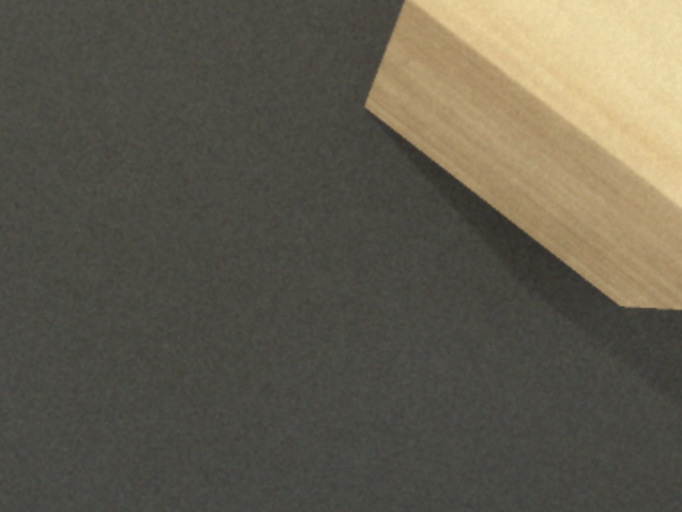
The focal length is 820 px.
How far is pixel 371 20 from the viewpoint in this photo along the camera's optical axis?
0.14 meters

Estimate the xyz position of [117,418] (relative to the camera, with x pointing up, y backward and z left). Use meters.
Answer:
(-0.027, -0.135, 0.038)

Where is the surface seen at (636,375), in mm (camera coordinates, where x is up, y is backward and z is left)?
(-20, -140, -48)

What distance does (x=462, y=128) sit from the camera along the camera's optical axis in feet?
0.37

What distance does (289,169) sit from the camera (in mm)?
138

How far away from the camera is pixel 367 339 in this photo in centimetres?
13.8

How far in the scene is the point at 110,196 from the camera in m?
0.14

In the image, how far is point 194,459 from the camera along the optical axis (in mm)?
135

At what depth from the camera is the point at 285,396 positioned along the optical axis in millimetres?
137

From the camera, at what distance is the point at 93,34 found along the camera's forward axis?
13.7cm

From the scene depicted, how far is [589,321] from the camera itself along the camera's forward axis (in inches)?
5.52
